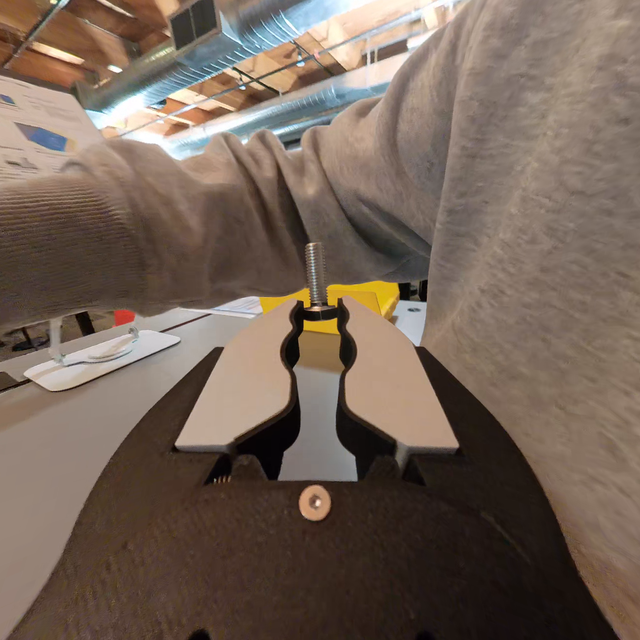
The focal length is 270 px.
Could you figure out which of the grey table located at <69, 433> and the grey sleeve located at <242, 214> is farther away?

The grey table

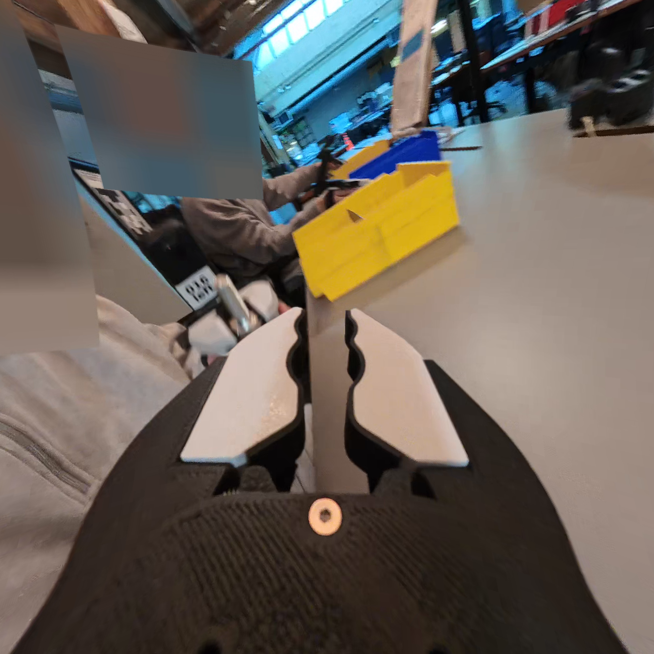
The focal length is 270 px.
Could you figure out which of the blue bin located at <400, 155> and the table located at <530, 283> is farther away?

The blue bin

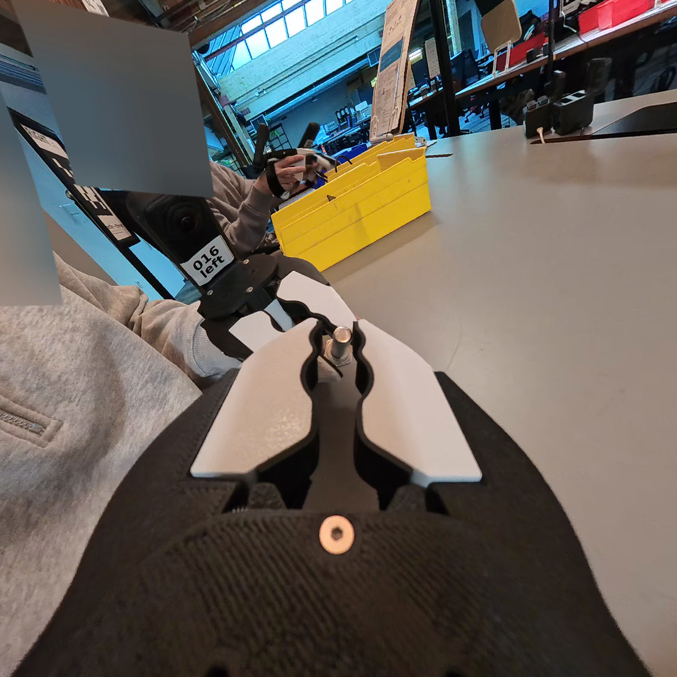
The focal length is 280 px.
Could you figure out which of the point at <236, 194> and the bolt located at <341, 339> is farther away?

The point at <236, 194>

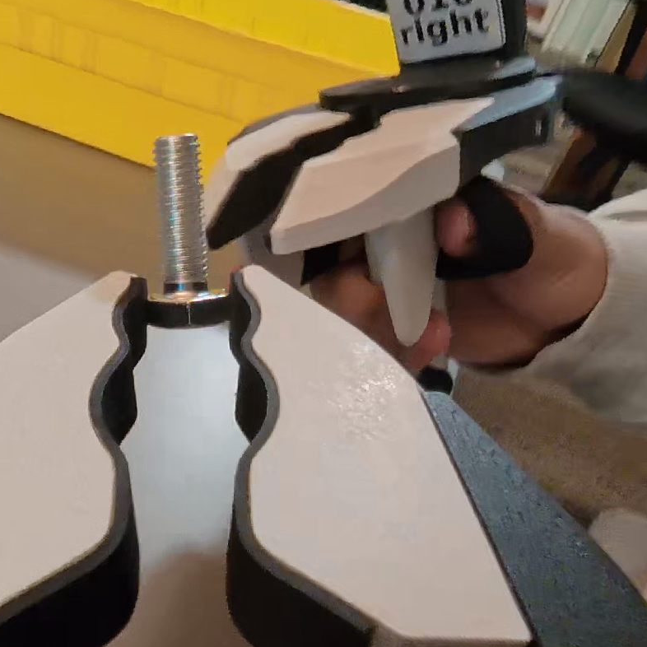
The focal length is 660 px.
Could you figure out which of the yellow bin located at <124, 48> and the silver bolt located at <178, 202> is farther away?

The yellow bin

